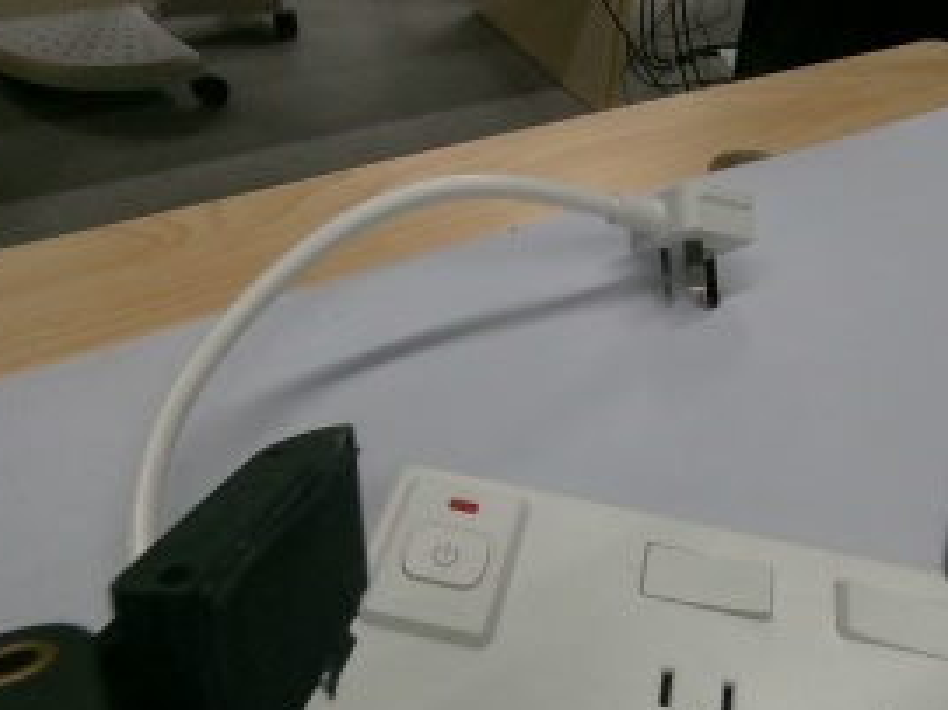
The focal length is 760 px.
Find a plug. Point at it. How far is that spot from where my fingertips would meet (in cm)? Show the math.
Where the fingertips would meet: pixel (642, 470), depth ≈ 11.4 cm
Plug: pixel (704, 229), depth ≈ 24.8 cm
Forward = object depth - fingertip depth = 24.8 - 11.4 = 13.4 cm
Right of the fingertips ≈ 3.2 cm
Down from the fingertips ≈ -7.0 cm
Straight-line distance = √(forward² + right² + down²) = √(13.4² + 3.2² + (-7.0)²) = 15.5 cm
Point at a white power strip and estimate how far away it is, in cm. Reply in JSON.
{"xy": [631, 673], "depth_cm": 15.6}
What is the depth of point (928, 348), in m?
0.27
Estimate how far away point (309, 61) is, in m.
1.70
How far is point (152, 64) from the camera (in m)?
1.41
